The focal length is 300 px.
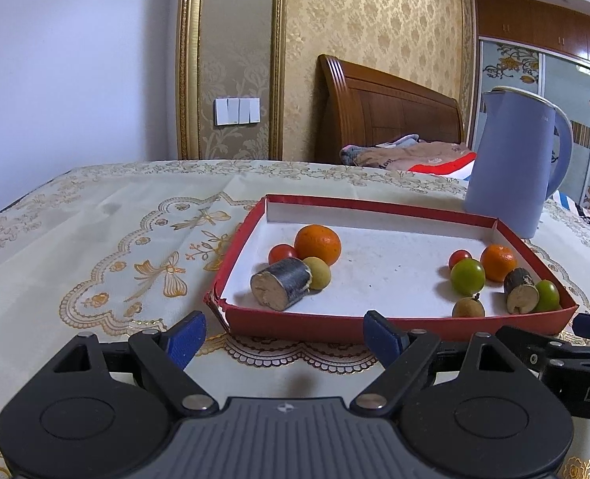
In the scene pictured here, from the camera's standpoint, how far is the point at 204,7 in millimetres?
688

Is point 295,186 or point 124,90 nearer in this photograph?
point 295,186

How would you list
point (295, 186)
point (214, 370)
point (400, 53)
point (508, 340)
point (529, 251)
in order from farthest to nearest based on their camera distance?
point (400, 53) → point (295, 186) → point (529, 251) → point (214, 370) → point (508, 340)

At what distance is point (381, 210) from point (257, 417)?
32.1 centimetres

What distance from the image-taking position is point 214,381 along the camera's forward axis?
0.162m

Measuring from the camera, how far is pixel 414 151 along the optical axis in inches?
52.48

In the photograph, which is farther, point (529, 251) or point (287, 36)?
point (287, 36)

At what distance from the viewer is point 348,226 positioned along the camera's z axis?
353 millimetres

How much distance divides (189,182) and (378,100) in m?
1.212

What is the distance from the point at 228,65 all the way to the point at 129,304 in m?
0.886

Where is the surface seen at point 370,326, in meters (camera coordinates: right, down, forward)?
(0.034, 0.039, 0.126)

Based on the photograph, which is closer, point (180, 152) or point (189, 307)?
point (189, 307)

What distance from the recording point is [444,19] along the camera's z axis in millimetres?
1725

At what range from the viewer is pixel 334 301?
0.237 meters

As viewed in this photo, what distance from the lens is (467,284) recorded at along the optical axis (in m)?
0.235

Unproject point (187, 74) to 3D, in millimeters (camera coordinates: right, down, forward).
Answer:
(-316, -497, 748)

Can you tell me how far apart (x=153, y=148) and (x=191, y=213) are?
64.1 cm

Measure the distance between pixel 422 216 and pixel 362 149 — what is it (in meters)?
0.932

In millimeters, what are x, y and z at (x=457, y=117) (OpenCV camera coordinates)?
(1424, -1065, 2157)

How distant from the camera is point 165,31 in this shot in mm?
710

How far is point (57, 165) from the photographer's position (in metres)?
0.641

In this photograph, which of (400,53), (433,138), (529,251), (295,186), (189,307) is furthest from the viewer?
(433,138)

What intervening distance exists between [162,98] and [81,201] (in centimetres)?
57.1
